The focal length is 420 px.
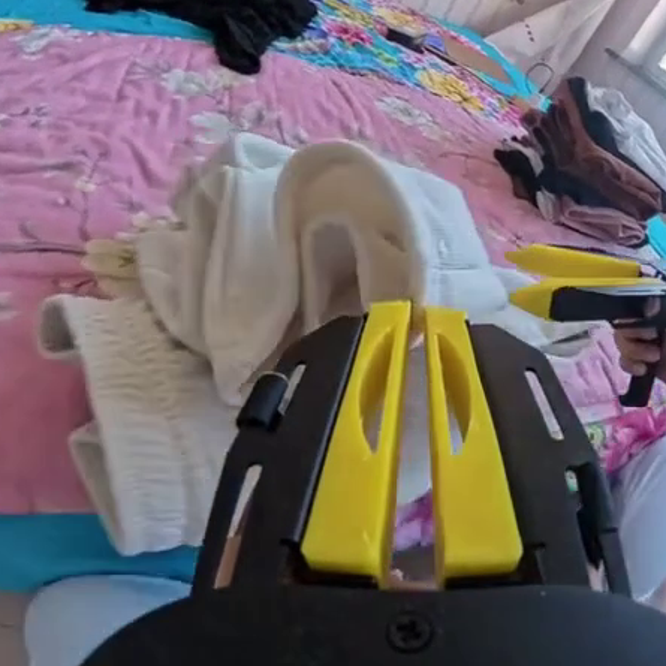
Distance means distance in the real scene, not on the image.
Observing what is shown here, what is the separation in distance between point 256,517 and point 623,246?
0.93 m

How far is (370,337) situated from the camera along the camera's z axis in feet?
0.35

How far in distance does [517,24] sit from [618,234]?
1.55 meters

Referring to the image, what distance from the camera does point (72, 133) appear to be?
0.44 meters

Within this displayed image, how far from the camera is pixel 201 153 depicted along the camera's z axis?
495 millimetres

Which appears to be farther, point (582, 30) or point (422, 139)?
point (582, 30)

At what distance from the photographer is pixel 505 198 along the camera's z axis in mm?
677

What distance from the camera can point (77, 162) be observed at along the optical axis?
411 millimetres

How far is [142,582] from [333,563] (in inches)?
11.26

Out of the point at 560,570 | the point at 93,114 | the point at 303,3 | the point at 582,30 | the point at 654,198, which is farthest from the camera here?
the point at 582,30

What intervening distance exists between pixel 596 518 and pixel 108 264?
1.299ft

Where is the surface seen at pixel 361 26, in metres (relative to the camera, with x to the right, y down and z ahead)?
(0.043, -0.923, 1.076)

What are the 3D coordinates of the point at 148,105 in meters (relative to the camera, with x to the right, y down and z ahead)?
(-0.271, -0.304, 0.518)

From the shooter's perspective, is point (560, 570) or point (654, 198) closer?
point (560, 570)

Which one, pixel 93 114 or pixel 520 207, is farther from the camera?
pixel 520 207

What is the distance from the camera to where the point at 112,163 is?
42.9 centimetres

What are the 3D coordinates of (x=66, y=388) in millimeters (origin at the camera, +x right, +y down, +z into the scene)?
(-204, 43, 293)

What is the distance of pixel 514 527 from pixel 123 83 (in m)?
0.71

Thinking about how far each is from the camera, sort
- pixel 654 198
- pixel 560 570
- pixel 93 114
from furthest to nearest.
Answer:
pixel 654 198 > pixel 93 114 > pixel 560 570

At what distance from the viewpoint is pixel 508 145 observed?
75.0 centimetres

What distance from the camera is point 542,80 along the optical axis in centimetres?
146.9

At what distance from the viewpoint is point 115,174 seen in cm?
42.2

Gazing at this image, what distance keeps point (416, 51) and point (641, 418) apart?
1152 millimetres
